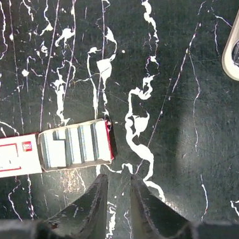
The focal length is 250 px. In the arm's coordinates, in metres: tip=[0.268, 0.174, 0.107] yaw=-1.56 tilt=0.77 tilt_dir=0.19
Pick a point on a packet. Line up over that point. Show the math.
Packet: at (44, 154)
Going straight down, the gripper lands at: (138, 159)
Offset right in the picture: about -0.094 m
Offset up in the picture: about 0.004 m
Picture right, in the arm's axes = (cos(yaw), sin(yaw)) = (cos(-1.56), sin(-1.56)) = (0.011, -1.000)
Picture up, in the arm's axes = (-sin(yaw), cos(yaw)) = (1.000, 0.011)
Move = offset right * picture right + offset up * picture up = -0.094 * (0.011, -1.000) + 0.004 * (1.000, 0.011) = (0.003, 0.094) m
Target = tip + move = (0.268, 0.174) + (0.003, 0.094) = (0.271, 0.268) m
Distance to move = sqrt(0.003^2 + 0.094^2) = 0.094 m
Lined up to begin with (within 0.02 m)? 0.094 >= 0.02, so no
